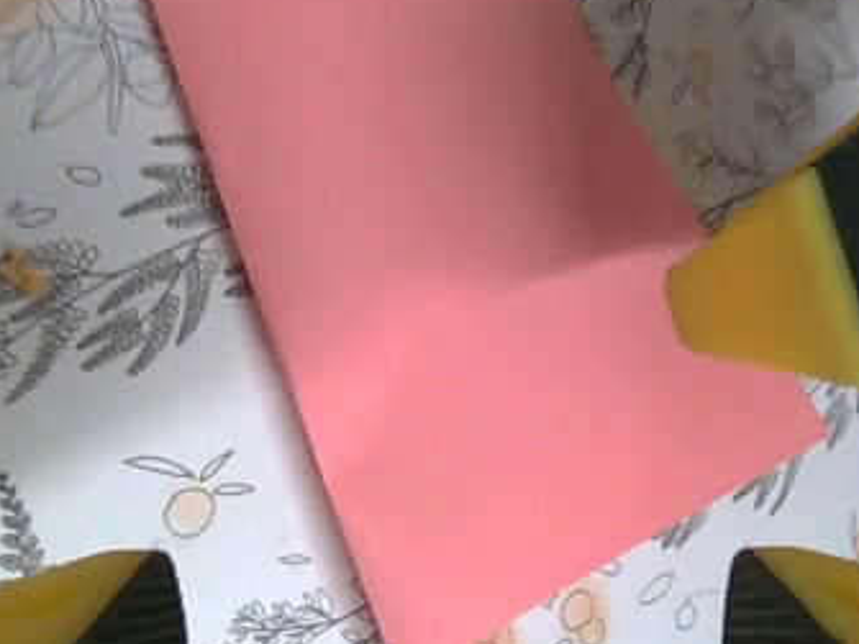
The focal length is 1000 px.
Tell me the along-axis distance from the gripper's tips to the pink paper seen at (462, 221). About 4.4 inches.
